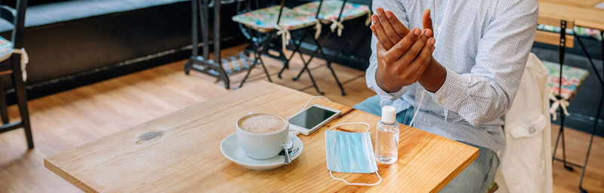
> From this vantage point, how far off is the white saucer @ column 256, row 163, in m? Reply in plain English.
Estimated at 1.45m.
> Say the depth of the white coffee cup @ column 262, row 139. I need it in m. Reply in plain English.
1.43m.
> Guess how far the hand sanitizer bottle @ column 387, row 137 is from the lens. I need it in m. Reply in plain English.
It's about 1.52m away.
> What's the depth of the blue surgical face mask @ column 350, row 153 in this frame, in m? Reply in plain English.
About 1.54m from the camera.
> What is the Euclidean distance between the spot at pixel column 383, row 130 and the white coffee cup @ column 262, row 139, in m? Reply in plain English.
Best guess: 0.24m.
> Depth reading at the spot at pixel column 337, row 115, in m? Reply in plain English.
1.71m.
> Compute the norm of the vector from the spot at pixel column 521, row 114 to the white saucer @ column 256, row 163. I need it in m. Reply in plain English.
Roughly 0.78m in a straight line.
